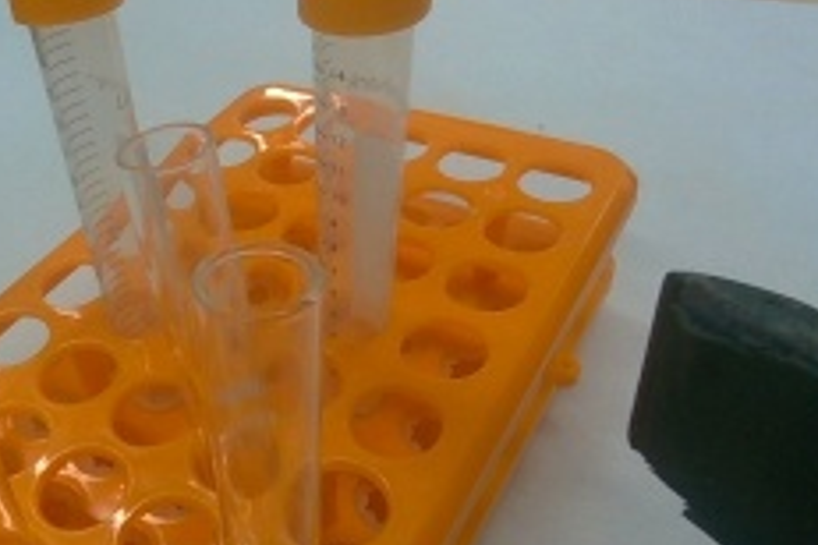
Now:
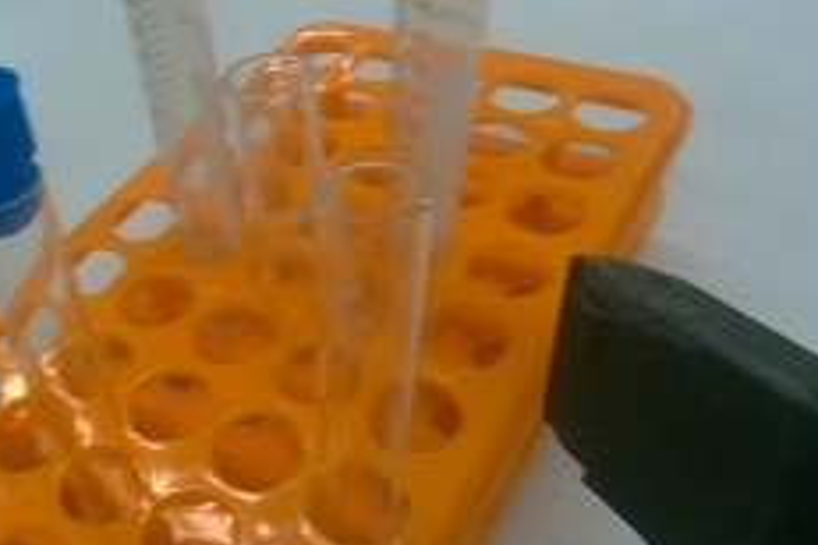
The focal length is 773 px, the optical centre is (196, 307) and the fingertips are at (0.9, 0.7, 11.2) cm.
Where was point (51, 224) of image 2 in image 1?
out of view
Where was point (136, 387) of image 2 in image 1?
[47, 469]
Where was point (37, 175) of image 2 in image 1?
out of view
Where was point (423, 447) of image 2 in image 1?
[345, 542]
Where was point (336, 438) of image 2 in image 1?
[246, 534]
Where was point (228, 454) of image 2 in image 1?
out of view
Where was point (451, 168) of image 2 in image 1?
[382, 242]
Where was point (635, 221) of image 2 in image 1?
[580, 296]
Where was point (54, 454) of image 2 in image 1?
out of view
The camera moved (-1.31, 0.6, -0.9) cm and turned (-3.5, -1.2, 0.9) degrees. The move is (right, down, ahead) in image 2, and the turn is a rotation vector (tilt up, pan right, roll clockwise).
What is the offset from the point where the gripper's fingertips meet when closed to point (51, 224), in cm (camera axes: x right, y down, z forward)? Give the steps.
Same point in image 1: out of view, so can't triangulate
Estimated depth ≈ 11.5 cm
Right of the camera = (x - centre x) * depth / focal length = (51 - 196) * 11.5 / 773 = -2.2 cm
Down from the camera = (y - centre y) * depth / focal length = (224 - 307) * 11.5 / 773 = -1.2 cm
Offset = (right, down, depth) - fingertips = (-2.2, -1.2, 11.5) - (0.9, 0.7, 11.2) = (-3.1, -1.9, 0.3) cm
Would the fingertips close on that exact spot? maybe
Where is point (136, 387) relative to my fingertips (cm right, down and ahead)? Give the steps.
Same point in image 1: (47, 469)
Lens distortion: small
Corrected for the turn = (47, 469) rotated by (3.5, 1.2, -0.9) degrees = (67, 422)
Parallax in x = 67 - 136 = -69 px
Pixels from centre = 67 - 196 = -129 px
Depth = (focal length * move right - pixels from centre * move ahead) / parallax = (773 * (-1.31) - (-129) * (-0.9)) / (-69) = (-1012.63 - 116.1) / (-69) = -1128.73 / (-69) = 16.4 cm
Right of the camera = (x - centre x) * depth / focal length = (136 - 196) * 16.4 / 773 = -1.3 cm
Down from the camera = (y - centre y) * depth / focal length = (387 - 307) * 16.4 / 773 = 1.7 cm
Offset = (right, down, depth) - fingertips = (-1.3, 1.7, 16.4) - (0.9, 0.7, 11.2) = (-2.2, 1.0, 5.2) cm
Would the fingertips close on that exact spot? no
